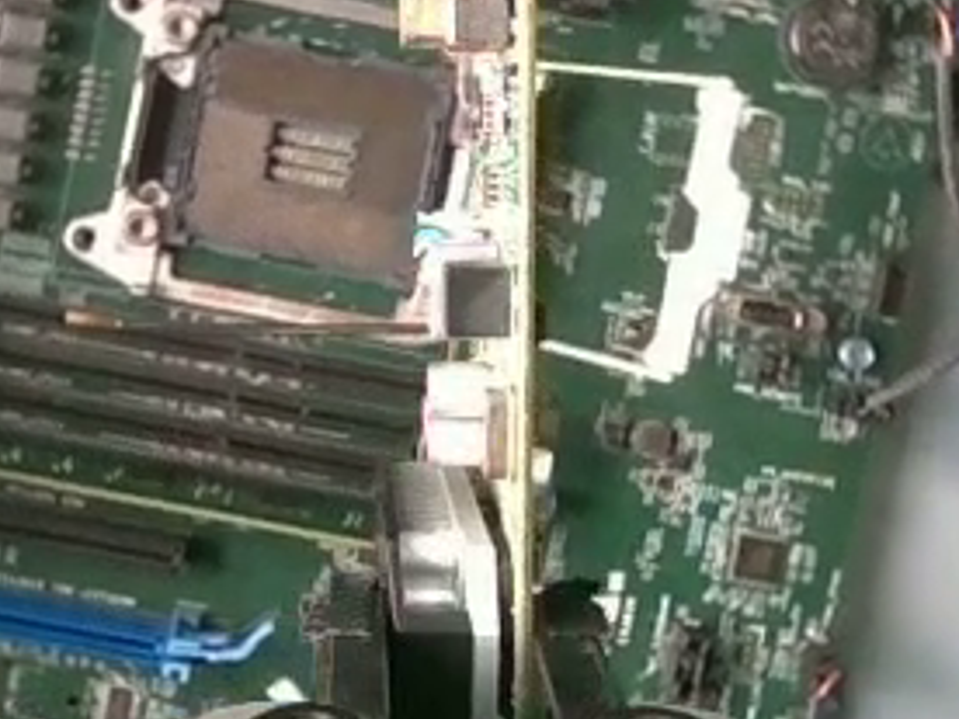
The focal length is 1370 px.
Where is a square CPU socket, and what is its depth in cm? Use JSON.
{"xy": [304, 158], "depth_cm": 31.6}
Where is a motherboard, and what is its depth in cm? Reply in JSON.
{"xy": [74, 210], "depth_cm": 31.7}
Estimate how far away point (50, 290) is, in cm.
31.6
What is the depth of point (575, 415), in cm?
32.0
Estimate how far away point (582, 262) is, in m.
0.32
